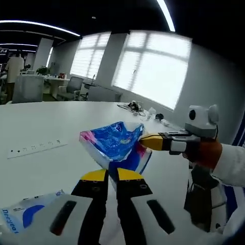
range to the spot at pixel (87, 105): 104cm
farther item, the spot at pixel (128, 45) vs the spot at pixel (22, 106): the spot at pixel (128, 45)
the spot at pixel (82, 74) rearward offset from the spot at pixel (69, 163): 310cm
